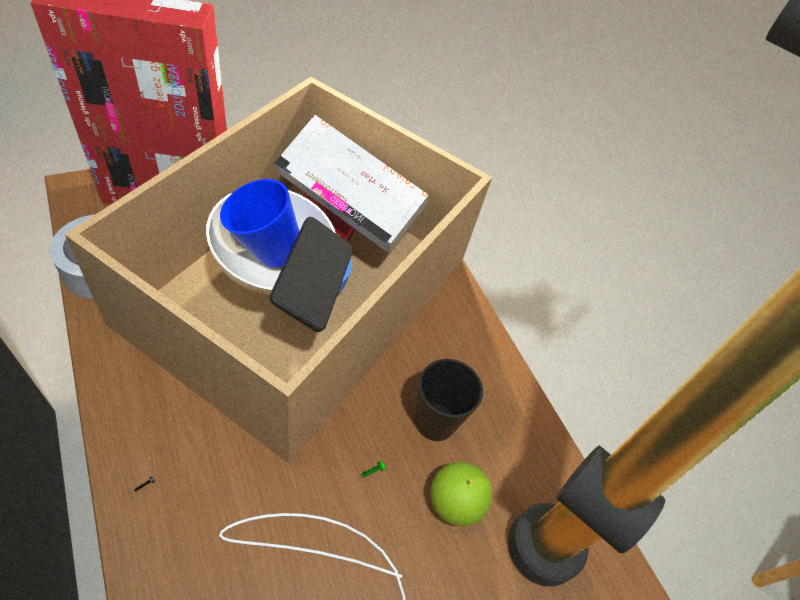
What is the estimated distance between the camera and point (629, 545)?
19.27 inches

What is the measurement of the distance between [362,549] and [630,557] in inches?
12.03

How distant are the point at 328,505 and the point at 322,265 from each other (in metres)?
0.27

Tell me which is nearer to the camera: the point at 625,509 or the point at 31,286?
the point at 625,509

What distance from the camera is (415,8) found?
8.887ft

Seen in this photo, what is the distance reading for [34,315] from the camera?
151.4cm

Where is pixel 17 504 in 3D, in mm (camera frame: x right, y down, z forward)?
(-629, 336, 970)

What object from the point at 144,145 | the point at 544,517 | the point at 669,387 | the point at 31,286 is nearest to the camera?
the point at 544,517

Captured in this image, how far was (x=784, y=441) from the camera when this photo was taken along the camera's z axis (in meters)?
1.62

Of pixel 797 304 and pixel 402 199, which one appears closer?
pixel 797 304

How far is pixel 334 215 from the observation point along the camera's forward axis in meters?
0.82

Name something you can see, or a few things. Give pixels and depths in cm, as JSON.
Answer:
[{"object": "cup", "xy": [256, 214], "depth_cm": 73.8}]

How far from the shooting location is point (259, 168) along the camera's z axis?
0.83 m

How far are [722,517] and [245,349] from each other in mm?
1312

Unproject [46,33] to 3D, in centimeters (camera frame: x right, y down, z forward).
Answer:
(-39.1, -29.5, 65.2)

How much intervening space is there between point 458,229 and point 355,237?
19.4 centimetres

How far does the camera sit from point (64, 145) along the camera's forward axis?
6.171 ft

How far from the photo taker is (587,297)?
182.3 cm
